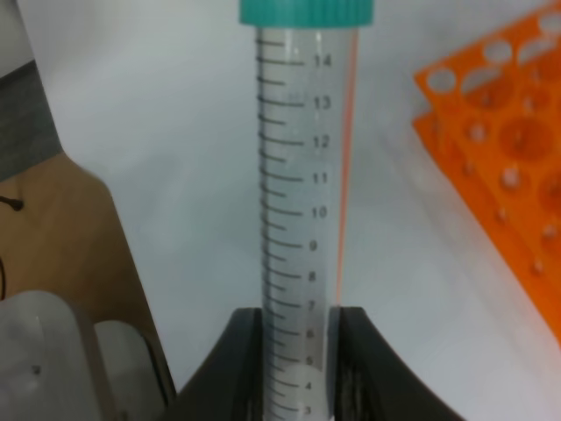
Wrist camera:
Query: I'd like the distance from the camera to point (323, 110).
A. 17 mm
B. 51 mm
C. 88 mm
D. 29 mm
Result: C. 88 mm
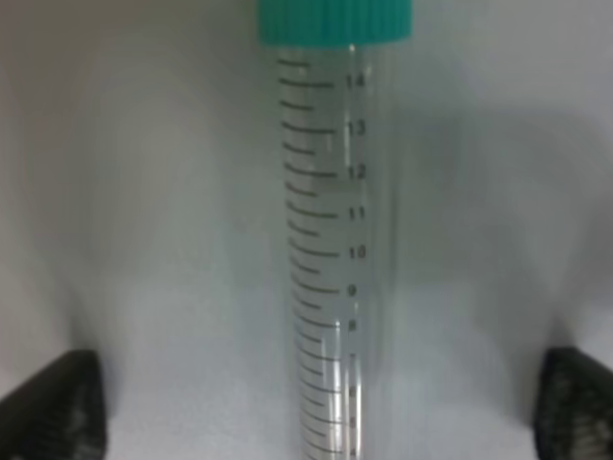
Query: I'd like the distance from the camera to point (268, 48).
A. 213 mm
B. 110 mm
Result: B. 110 mm
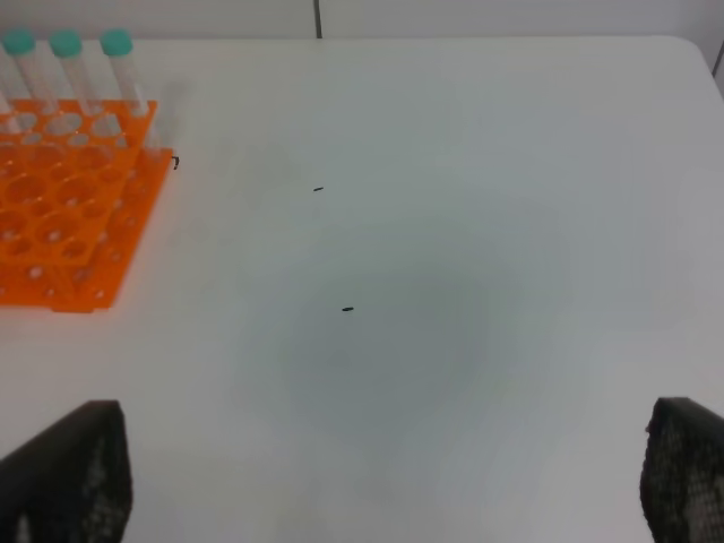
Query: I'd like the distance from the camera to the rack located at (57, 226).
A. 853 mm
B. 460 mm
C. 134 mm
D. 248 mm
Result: B. 460 mm
